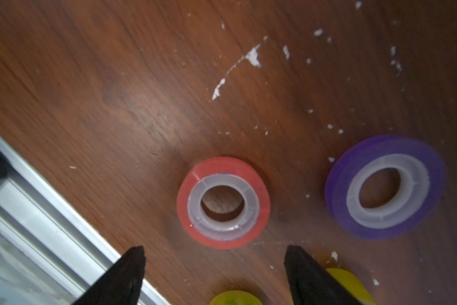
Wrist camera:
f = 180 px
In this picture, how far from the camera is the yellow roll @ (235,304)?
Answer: 12.3 centimeters.
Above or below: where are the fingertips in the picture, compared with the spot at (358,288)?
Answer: Above.
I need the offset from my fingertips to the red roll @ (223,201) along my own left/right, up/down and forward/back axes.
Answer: 1.0 centimeters to the right; 1.5 centimeters up; 2.4 centimeters forward.
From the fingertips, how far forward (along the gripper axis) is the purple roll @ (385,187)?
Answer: 2.5 centimeters.
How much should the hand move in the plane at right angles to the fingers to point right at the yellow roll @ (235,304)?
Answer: 1.9 centimeters to the right; 5.1 centimeters down.
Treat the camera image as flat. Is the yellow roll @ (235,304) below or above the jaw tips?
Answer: Below.
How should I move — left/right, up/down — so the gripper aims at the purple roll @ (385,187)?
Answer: 10.3 centimeters to the right; 2.5 centimeters up.
